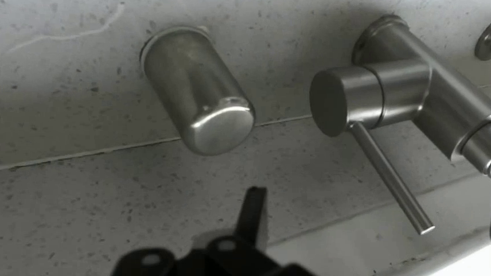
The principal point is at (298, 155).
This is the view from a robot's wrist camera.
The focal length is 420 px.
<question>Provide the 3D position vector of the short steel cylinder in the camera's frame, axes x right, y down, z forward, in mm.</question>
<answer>(-52, -33, 215)</answer>
